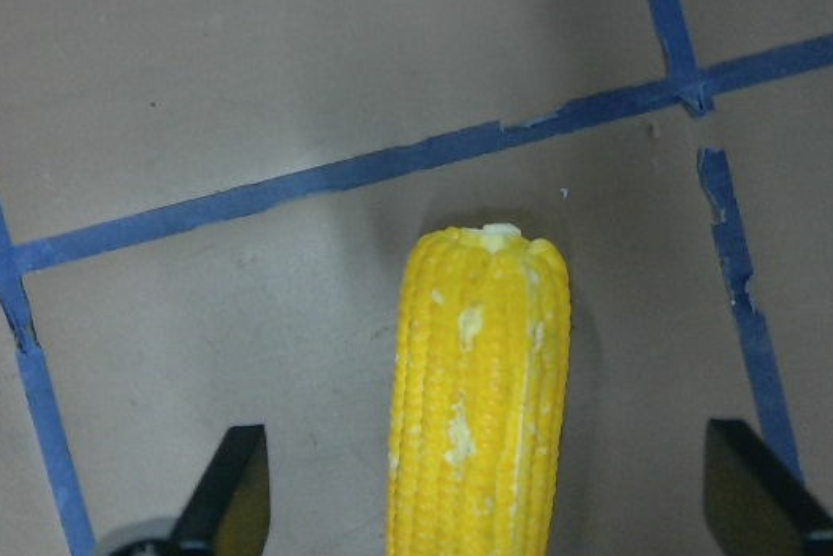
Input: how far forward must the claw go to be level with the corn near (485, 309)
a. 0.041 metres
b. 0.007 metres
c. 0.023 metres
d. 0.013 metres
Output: a
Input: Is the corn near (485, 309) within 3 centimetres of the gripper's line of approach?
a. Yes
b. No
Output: a
